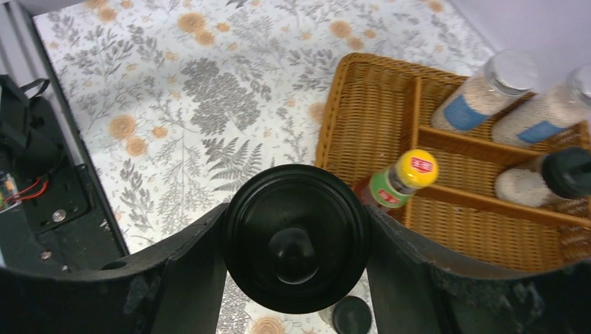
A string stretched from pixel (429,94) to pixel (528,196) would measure 20.8 centimetres.
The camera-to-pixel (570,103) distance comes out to 36.6 centimetres.
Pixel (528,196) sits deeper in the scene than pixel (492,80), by 6.0 centimetres.
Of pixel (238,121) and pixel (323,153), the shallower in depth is pixel (323,153).
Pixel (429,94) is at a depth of 49.6 centimetres.
